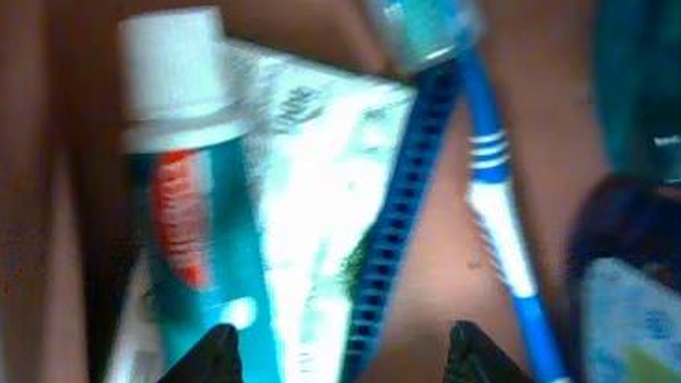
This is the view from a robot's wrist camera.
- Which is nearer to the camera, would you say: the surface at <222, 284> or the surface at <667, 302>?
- The surface at <222, 284>
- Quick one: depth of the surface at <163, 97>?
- 118 mm
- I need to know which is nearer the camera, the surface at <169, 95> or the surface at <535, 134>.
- The surface at <169, 95>
